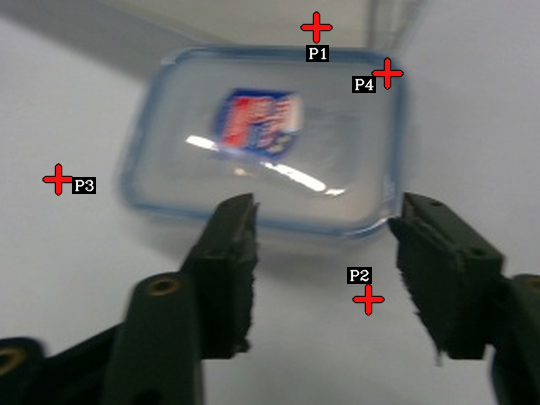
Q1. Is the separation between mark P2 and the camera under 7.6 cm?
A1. Nope

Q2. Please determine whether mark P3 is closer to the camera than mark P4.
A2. Nope

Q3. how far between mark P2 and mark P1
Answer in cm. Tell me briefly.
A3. Around 16.9 cm, point to point.

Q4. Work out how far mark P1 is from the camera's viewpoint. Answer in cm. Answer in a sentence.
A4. The camera is 23.1 cm from mark P1.

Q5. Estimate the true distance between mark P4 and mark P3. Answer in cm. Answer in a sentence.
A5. The distance is about 20.6 cm.

